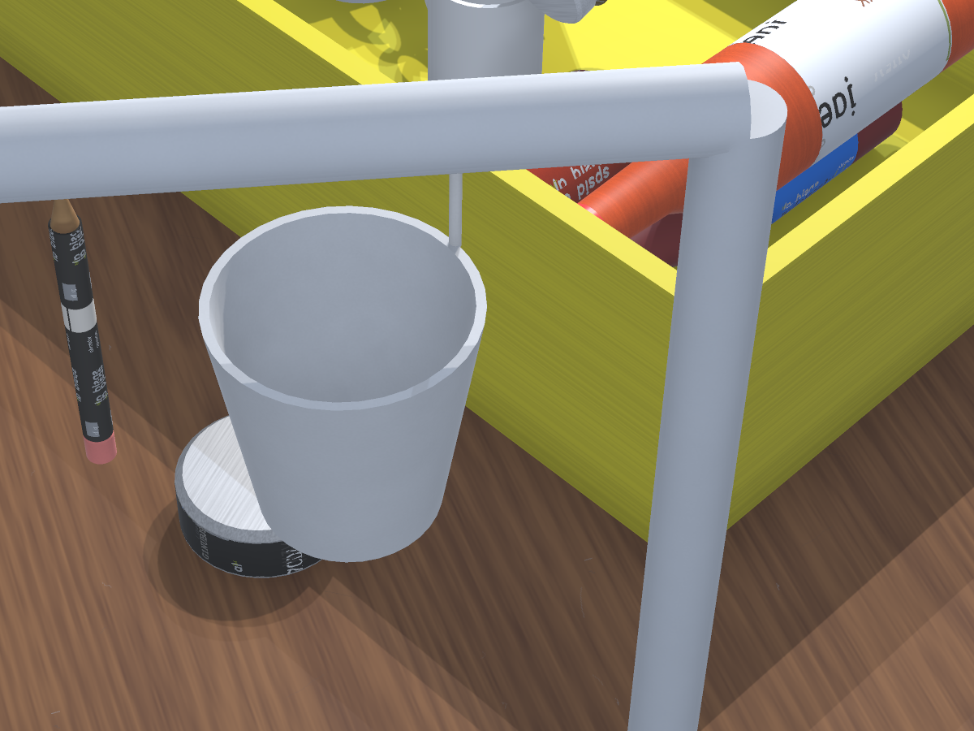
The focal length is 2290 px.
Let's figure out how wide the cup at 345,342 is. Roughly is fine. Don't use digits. three inches
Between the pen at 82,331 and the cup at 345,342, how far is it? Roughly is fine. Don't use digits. three inches
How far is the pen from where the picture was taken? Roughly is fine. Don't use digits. twenty-six inches
